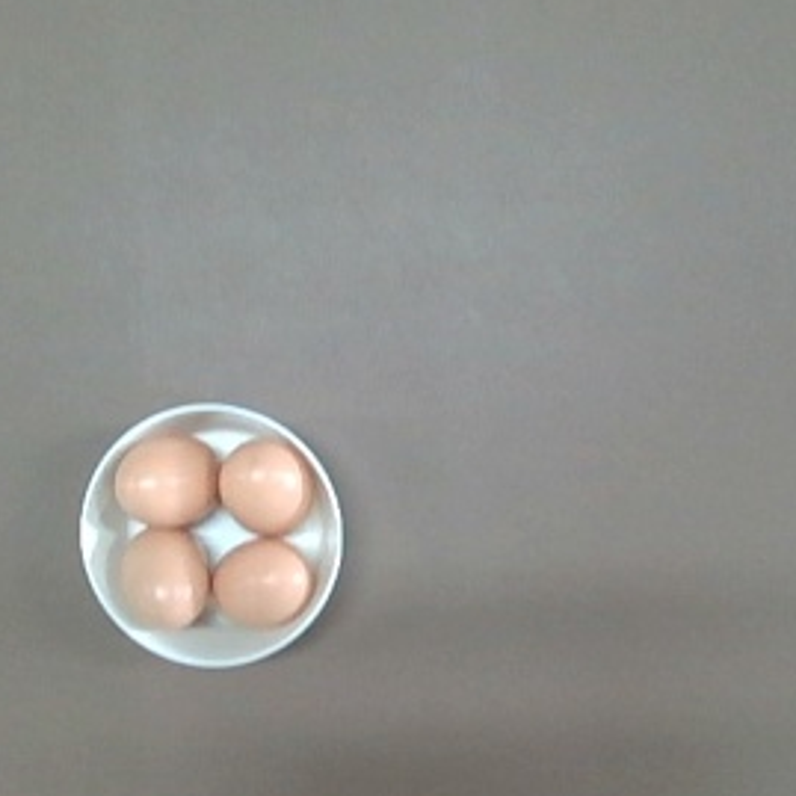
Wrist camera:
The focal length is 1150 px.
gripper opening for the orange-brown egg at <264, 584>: 46 millimeters.
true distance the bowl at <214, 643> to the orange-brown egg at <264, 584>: 41 millimeters.
